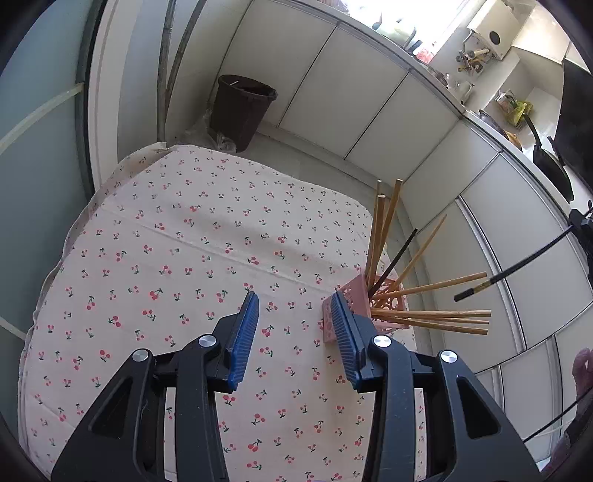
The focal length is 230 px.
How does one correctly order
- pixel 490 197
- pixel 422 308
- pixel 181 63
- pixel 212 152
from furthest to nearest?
1. pixel 422 308
2. pixel 490 197
3. pixel 181 63
4. pixel 212 152

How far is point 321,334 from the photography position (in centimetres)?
31.3

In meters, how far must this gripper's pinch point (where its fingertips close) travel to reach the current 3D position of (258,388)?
0.17

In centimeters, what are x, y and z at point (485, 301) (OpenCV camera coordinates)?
(67.2, 21.1, 58.3)

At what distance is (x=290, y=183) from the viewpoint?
1.586 ft

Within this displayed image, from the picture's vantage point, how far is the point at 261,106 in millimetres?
767

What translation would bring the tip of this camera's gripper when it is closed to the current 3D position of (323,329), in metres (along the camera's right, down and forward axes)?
(0.041, 0.094, 0.189)

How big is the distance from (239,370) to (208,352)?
0.044 feet

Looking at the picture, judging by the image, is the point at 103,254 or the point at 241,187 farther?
the point at 241,187

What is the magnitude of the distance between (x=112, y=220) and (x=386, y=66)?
1154mm

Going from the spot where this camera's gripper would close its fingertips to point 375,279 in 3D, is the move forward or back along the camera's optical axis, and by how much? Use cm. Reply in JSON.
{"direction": "forward", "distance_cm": 15.2}

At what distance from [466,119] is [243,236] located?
1.27 meters

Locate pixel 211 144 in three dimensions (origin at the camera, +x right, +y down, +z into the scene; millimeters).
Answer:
(-332, -386, 798)

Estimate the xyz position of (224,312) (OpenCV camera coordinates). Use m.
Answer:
(-0.091, 0.088, 0.269)

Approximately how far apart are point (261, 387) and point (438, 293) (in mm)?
869

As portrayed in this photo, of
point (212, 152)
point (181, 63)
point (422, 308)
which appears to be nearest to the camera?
point (212, 152)

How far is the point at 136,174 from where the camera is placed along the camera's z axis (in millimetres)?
344

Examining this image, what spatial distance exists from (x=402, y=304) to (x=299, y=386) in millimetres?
174

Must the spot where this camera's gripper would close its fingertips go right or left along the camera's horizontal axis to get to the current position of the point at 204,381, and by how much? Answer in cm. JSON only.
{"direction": "left", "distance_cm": 2.8}

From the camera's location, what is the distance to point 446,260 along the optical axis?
0.83m

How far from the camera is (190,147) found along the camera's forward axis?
430mm

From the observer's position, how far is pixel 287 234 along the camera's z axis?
388 millimetres

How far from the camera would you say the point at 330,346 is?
1.003 feet

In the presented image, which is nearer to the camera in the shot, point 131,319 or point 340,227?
point 131,319

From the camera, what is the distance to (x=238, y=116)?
767mm

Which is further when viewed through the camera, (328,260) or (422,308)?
(422,308)

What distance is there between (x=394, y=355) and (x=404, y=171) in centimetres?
135.9
